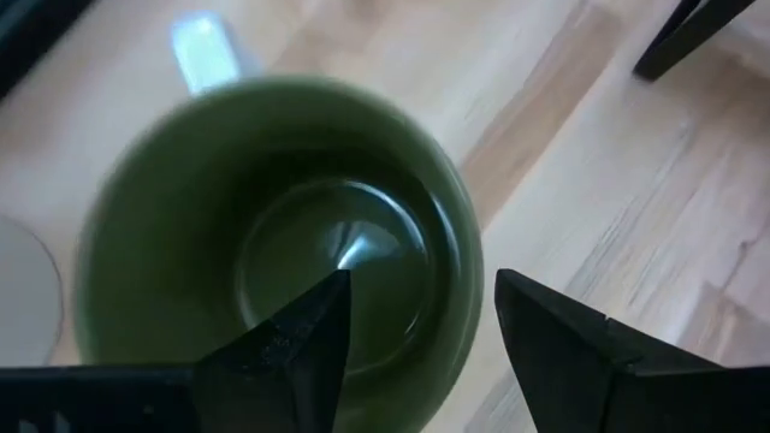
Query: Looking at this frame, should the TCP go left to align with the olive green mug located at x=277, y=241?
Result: Yes
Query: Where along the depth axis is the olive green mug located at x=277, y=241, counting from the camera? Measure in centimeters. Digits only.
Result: 15.0
